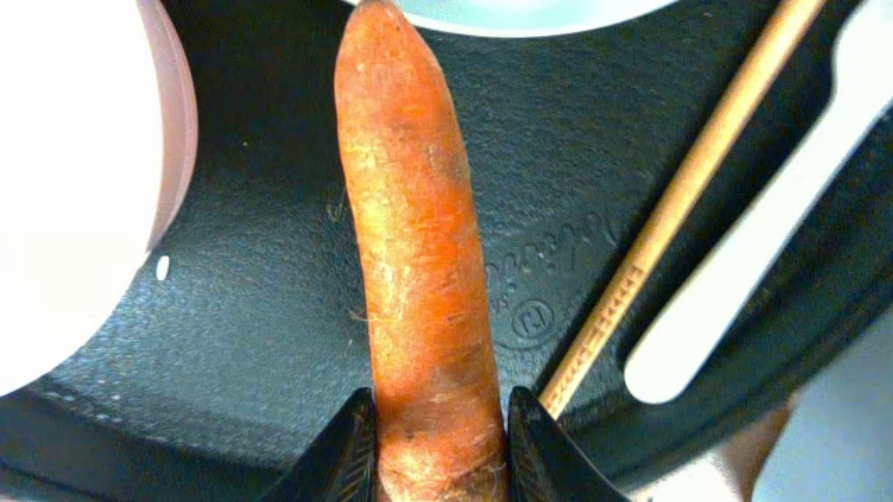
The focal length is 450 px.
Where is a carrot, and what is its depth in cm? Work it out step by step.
Location: (405, 159)
Edge pixels: (360, 258), (479, 245)
Apparent size = √((479 − 360)² + (258 − 245)²) = 120 px
True size ≈ 2.2 cm
Distance from the camera = focal length × true size ÷ apparent size = 450 × 2.2 ÷ 120 = 8.3 cm
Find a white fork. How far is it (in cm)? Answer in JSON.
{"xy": [684, 335], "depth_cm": 14.3}
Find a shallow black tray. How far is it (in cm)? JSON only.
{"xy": [193, 398], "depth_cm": 14.1}
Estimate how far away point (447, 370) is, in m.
0.078
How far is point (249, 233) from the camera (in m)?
0.129
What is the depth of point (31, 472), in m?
0.128
